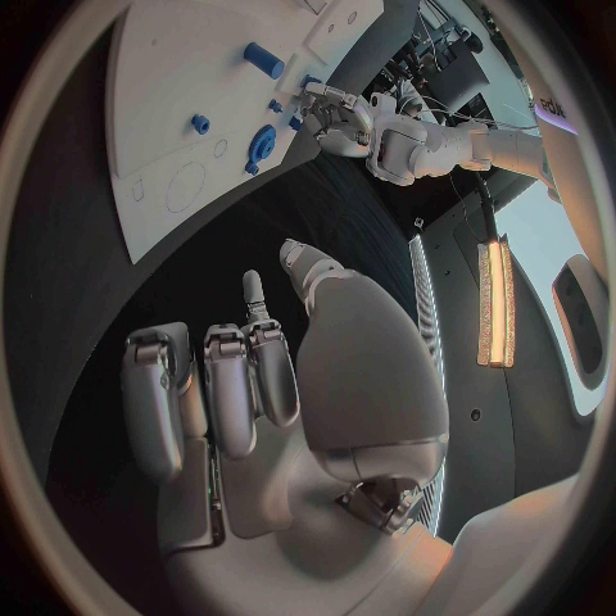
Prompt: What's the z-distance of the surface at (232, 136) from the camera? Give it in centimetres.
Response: 18.4 cm.

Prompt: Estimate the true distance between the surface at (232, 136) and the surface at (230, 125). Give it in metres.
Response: 0.026 m.

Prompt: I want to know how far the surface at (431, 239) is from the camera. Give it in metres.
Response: 2.094 m.

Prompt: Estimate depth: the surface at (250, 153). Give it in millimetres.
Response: 243 mm.

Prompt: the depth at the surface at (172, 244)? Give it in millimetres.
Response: 240 mm.

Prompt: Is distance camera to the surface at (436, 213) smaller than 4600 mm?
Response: Yes.

